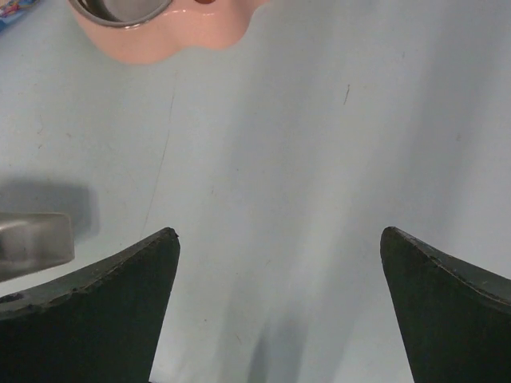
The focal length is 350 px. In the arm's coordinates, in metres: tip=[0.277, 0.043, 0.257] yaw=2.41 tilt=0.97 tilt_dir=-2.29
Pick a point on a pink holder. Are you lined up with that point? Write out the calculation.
Pink holder: pixel (202, 23)
Going straight down, the gripper lands at: (287, 225)
Gap right in the image ≈ -0.089 m
Gap up in the image ≈ 0.222 m
Image right, in the arm's axes = (cos(yaw), sin(yaw)) = (cos(2.41), sin(2.41)) = (-0.744, 0.668)
Image up, in the arm's axes = (-sin(yaw), cos(yaw)) = (-0.668, -0.744)
Move = gap right × image right + gap up × image up = -0.089 × (-0.744, 0.668) + 0.222 × (-0.668, -0.744) = (-0.082, -0.225) m
New position = tip + move = (0.277, 0.043) + (-0.082, -0.225) = (0.195, -0.182) m
Length of the move = √((-0.082)² + (-0.225)²) = 0.239 m
Lined up (within 0.02 m)? 0.239 ≥ 0.02, so no
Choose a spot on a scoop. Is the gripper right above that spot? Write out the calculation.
Scoop: pixel (0, 246)
Going straight down, the gripper lands at: (287, 225)
Gap right in the image ≈ -0.335 m
Gap up in the image ≈ -0.021 m
Image right, in the arm's axes = (cos(yaw), sin(yaw)) = (cos(2.41), sin(2.41)) = (-0.744, 0.668)
Image up, in the arm's axes = (-sin(yaw), cos(yaw)) = (-0.668, -0.744)
Move = gap right × image right + gap up × image up = -0.335 × (-0.744, 0.668) + (-0.021) × (-0.668, -0.744) = (0.263, -0.208) m
New position = tip + move = (0.277, 0.043) + (0.263, -0.208) = (0.540, -0.165) m
Length of the move = √(0.263² + (-0.208)²) = 0.335 m
Lined up (within 0.02 m)? 0.335 ≥ 0.02, so no
